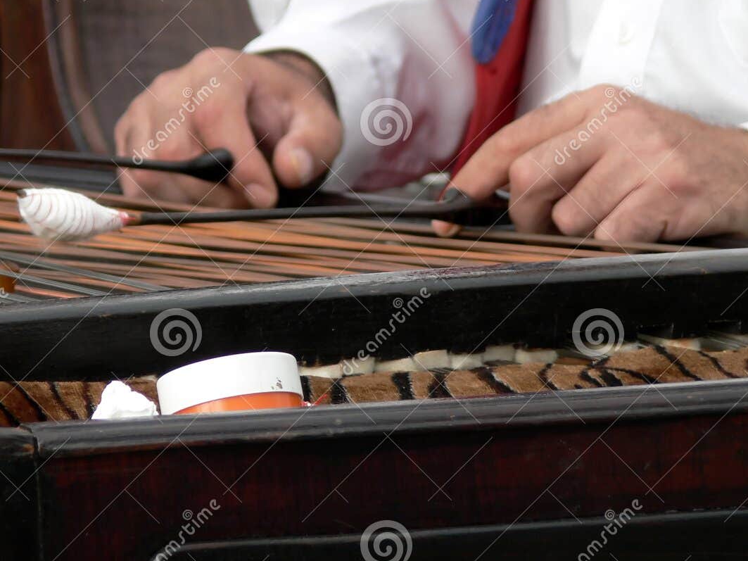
In terms of distance to the camera, which is greater: the spot at column 300, row 481 or the spot at column 292, row 170?
Answer: the spot at column 292, row 170
In terms of distance to the camera, which is greater: the spot at column 502, row 454 or the spot at column 556, row 170?
Answer: the spot at column 556, row 170
Determine whether the mallet with white wrapped head seen at column 106, row 218 is located at a distance greater than 65 inches from the camera.
Answer: no
